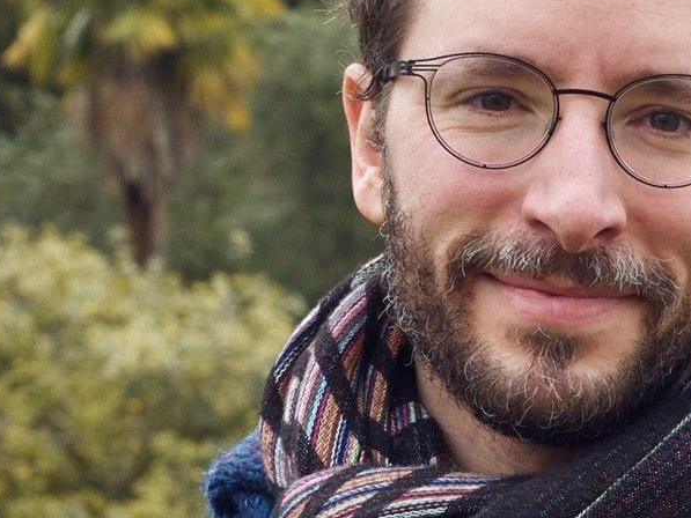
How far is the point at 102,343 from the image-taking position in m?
11.4

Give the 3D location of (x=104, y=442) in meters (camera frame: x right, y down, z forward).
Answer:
(-1.41, 1.08, 11.46)

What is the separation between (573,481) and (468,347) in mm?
186

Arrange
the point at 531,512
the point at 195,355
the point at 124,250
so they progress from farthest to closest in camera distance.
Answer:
the point at 124,250, the point at 195,355, the point at 531,512

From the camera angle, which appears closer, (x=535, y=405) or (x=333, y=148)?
(x=535, y=405)

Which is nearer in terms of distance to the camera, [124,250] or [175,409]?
[175,409]

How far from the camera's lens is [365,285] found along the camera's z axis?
194cm

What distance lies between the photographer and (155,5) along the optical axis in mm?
15542

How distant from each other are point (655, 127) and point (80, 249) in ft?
41.2

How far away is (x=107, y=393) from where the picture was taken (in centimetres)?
1150

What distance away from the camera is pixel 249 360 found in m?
11.4

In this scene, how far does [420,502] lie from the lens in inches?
65.3

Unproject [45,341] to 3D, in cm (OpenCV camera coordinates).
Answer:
(-185, 51, 1209)

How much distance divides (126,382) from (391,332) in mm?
9668

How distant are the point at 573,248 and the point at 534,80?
0.52 feet

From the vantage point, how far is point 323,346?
189cm

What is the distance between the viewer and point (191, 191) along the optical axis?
1907 cm

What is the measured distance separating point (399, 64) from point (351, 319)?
269 millimetres

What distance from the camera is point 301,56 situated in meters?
17.5

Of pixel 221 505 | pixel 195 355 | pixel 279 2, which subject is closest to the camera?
pixel 221 505

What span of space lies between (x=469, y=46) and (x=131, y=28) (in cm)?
1389

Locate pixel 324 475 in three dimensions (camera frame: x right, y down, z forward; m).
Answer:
(-0.02, 0.20, 1.74)

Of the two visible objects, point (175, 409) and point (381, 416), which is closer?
point (381, 416)
